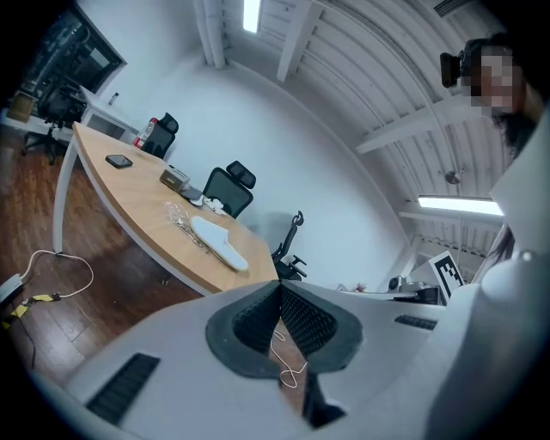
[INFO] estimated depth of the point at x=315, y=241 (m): 2.09
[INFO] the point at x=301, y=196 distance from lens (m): 1.93
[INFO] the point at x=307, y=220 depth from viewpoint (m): 2.01
